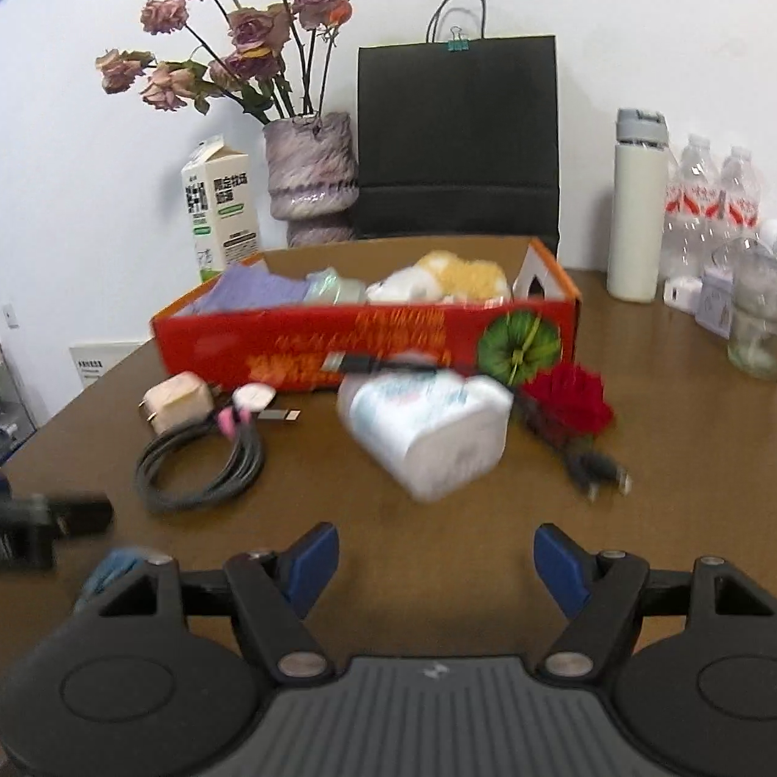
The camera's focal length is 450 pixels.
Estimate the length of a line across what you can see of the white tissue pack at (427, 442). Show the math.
Real size ≈ 7.4 cm
Endpoints: (423, 372), (431, 501)
Apparent size = √((431 − 423)² + (501 − 372)²) = 129 px
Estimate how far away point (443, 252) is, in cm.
44.7
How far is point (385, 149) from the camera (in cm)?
48.9
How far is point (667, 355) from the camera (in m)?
0.376
